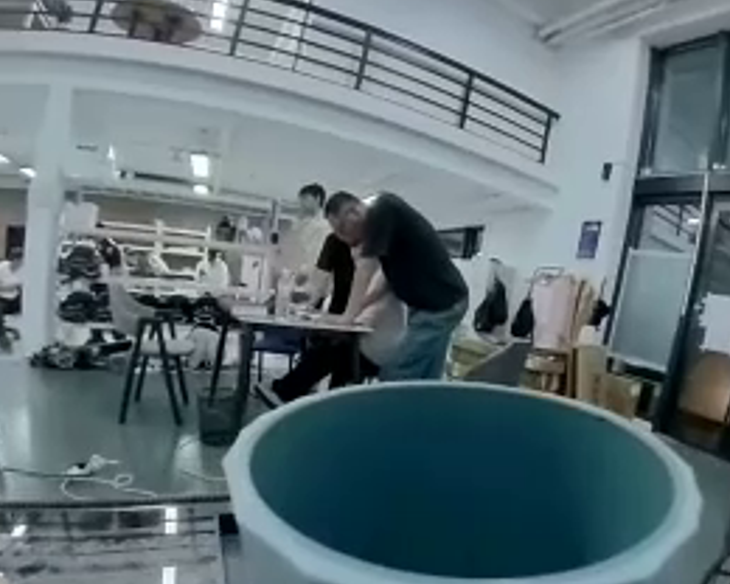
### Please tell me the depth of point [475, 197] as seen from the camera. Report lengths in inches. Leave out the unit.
214.8

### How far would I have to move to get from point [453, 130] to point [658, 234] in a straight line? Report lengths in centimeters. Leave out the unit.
249.0

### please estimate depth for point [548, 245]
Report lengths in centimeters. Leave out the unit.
506.1

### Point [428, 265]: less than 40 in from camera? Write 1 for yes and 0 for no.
0

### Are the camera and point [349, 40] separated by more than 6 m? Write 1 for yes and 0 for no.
0

